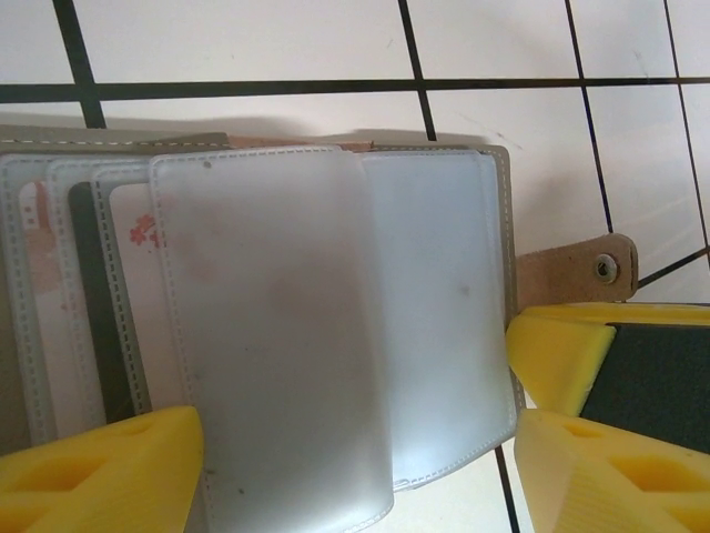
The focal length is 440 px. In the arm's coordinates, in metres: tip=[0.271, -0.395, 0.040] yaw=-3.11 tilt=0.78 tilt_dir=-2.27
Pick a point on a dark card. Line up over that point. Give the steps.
Dark card: pixel (104, 321)
Going straight down, the gripper lands at: (323, 414)
Offset right in the image ~ -0.047 m
Offset up in the image ~ 0.024 m
Image right, in the arm's axes = (cos(yaw), sin(yaw)) = (cos(-3.11), sin(-3.11)) = (-1.000, -0.032)
Image up, in the arm's axes = (-sin(yaw), cos(yaw)) = (0.032, -1.000)
Move = offset right * image right + offset up * image up = -0.047 * (-1.000, -0.032) + 0.024 * (0.032, -1.000) = (0.048, -0.022) m
Target = tip + move = (0.271, -0.395) + (0.048, -0.022) = (0.319, -0.417) m
Length of the move = sqrt(0.048**2 + (-0.022)**2) = 0.053 m
Lined up before the move (within 0.02 m)? 0.053 >= 0.02, so no
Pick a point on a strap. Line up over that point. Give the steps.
Strap: pixel (577, 272)
Going straight down, the gripper lands at: (323, 414)
Offset right in the image ~ 0.120 m
Offset up in the image ~ 0.040 m
Image right, in the arm's axes = (cos(yaw), sin(yaw)) = (cos(-3.11), sin(-3.11)) = (-1.000, -0.032)
Image up, in the arm's axes = (-sin(yaw), cos(yaw)) = (0.032, -1.000)
Move = offset right * image right + offset up * image up = 0.120 * (-1.000, -0.032) + 0.040 * (0.032, -1.000) = (-0.119, -0.044) m
Target = tip + move = (0.271, -0.395) + (-0.119, -0.044) = (0.152, -0.439) m
Length of the move = sqrt((-0.119)**2 + (-0.044)**2) = 0.127 m
Lined up before the move (within 0.02 m)? 0.127 >= 0.02, so no
